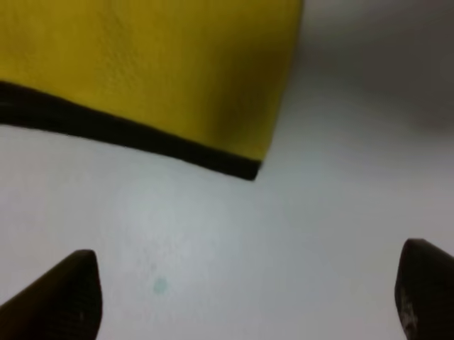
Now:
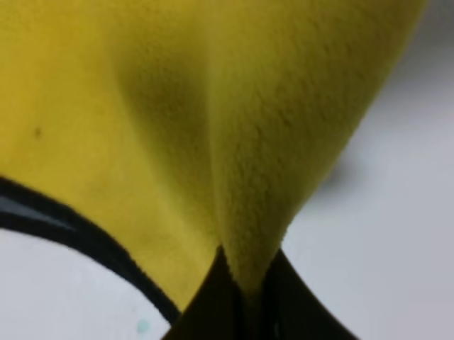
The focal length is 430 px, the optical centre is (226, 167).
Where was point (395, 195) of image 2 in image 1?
[425, 164]
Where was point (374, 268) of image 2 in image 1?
[397, 240]
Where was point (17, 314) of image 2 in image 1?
[30, 256]
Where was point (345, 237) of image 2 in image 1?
[369, 204]
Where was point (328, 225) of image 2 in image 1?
[353, 190]
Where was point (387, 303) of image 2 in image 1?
hidden
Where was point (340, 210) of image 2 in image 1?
[367, 175]
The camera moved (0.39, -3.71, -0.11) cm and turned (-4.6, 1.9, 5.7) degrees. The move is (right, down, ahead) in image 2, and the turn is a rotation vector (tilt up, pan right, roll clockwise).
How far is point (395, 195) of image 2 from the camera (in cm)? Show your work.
Same point in image 1: (425, 164)
Lens distortion: small
Corrected for the turn = (425, 164) rotated by (4.6, -1.9, -5.7) degrees = (406, 111)
Parallax in y = 111 − 195 = -84 px
Pixels from centre = 111 − 167 = -56 px
Depth = (focal length × move down − pixels from centre × move ahead) ÷ parallax = (430 × (-3.71) − (-56) × (-0.11)) ÷ (-84) = (-1595.3 − 6.16) ÷ (-84) = -1601.46 ÷ (-84) = 19.1 cm
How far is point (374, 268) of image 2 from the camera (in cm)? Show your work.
Same point in image 1: (397, 240)
Lens distortion: small
Corrected for the turn = (397, 240) rotated by (4.6, -1.9, -5.7) degrees = (384, 188)
Parallax in y = 188 − 268 = -80 px
Pixels from centre = 188 − 167 = 21 px
Depth = (focal length × move down − pixels from centre × move ahead) ÷ parallax = (430 × (-3.71) − 21 × (-0.11)) ÷ (-80) = (-1595.3 − (-2.31)) ÷ (-80) = -1592.99 ÷ (-80) = 19.9 cm
